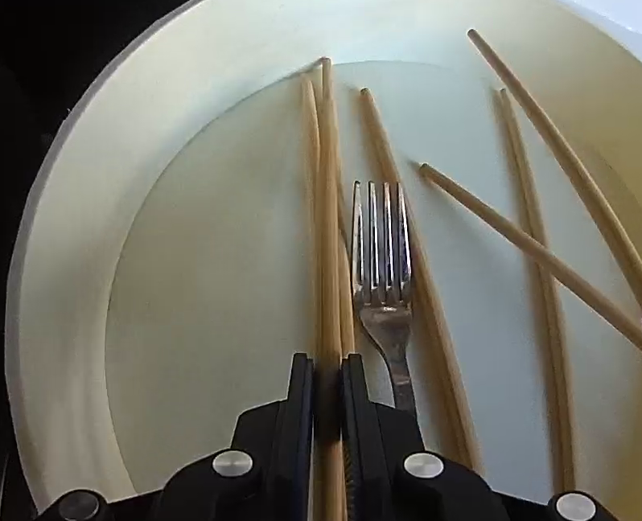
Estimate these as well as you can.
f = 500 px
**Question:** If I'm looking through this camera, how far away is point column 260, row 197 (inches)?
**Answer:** about 7.0 in

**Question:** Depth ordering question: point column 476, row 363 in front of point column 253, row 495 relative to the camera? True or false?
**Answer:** false

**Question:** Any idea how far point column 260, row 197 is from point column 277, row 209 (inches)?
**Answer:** about 0.3 in

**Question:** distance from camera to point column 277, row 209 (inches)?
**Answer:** about 7.0 in

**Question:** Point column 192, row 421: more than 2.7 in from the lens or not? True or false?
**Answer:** true

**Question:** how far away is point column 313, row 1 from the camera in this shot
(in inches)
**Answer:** about 6.8 in

